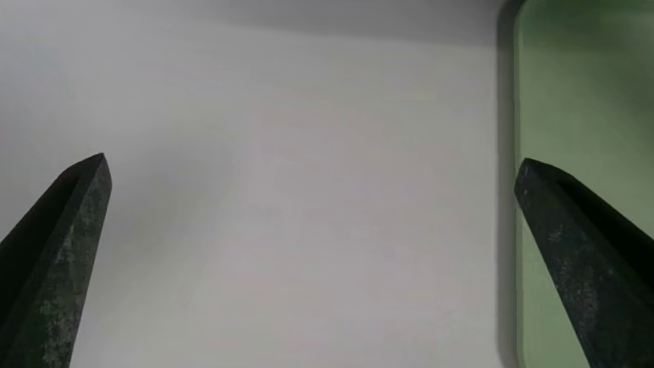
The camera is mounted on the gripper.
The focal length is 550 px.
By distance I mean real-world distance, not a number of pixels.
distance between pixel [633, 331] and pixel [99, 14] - 0.348 meters
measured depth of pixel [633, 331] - 0.089 meters
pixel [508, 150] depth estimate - 0.352 meters
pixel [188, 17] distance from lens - 0.352 meters
